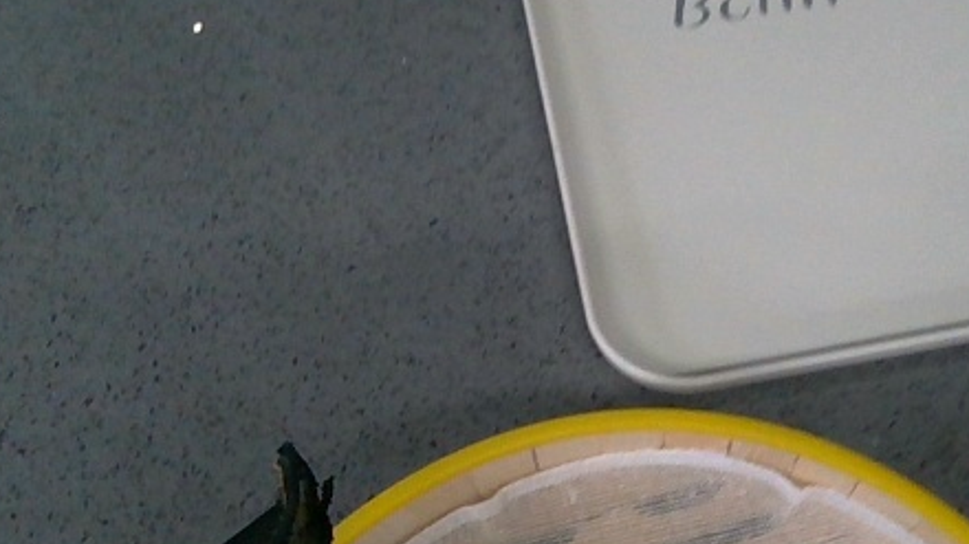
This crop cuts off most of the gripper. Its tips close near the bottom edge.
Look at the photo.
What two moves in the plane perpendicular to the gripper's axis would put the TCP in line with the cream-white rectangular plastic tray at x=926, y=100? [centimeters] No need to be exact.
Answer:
right by 13 centimeters, down by 3 centimeters
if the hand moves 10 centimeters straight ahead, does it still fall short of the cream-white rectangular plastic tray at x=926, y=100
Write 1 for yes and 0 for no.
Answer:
1
